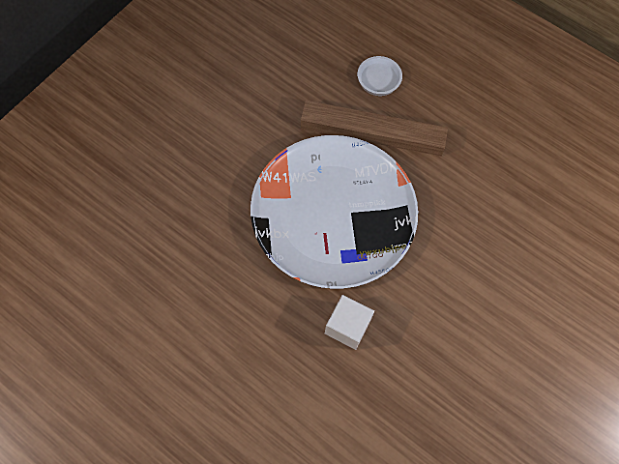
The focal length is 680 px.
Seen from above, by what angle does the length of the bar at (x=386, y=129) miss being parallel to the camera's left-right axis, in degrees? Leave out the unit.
12
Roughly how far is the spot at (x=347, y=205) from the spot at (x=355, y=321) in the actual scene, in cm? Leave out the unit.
17.1
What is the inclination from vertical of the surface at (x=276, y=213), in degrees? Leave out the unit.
75
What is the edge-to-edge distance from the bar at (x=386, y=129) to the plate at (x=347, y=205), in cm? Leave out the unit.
0.9
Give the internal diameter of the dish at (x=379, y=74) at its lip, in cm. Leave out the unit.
5.7
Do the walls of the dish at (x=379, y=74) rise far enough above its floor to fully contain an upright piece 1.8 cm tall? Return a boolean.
false
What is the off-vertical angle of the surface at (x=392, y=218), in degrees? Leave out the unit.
74
